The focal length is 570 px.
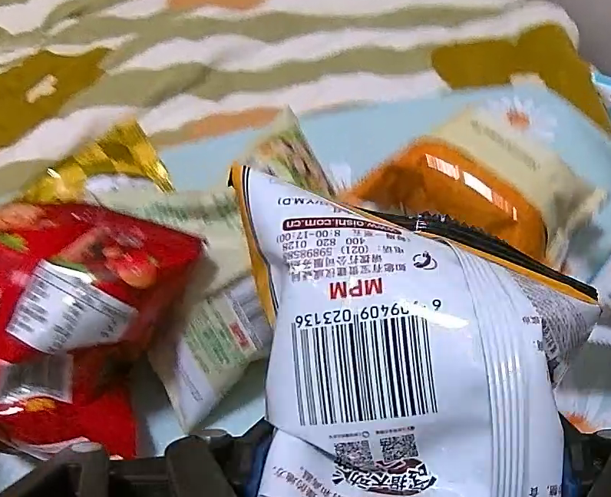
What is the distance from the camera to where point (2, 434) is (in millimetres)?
196

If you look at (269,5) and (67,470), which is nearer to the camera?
(67,470)

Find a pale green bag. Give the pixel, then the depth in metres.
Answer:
(215,339), 0.224 metres

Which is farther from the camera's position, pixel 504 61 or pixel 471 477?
pixel 504 61

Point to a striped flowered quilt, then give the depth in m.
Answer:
(239, 48), 0.799 m

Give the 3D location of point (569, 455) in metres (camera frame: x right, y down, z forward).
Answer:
(0.051, 0.041, 0.098)

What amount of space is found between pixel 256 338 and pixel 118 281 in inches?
2.36

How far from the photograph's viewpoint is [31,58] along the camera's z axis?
32.33 inches

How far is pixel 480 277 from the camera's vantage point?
0.11m

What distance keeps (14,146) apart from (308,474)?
2.307 ft

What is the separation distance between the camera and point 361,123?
1.258 ft

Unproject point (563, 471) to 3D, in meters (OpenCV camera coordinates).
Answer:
(0.049, 0.043, 0.096)

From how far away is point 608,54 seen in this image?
0.94 metres

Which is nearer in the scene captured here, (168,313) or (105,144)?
(168,313)

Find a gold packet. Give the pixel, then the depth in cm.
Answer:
(115,162), 28.5 cm

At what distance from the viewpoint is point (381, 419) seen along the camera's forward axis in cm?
10.4

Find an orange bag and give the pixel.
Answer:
[462,201]

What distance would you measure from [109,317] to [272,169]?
0.307 ft

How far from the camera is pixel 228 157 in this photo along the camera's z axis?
364mm

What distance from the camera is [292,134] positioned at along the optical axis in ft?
0.89

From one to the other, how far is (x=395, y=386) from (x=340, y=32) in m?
0.81

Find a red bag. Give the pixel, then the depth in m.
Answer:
(63,316), 0.192 m

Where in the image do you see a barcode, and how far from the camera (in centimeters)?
[400,362], 10.5 centimeters
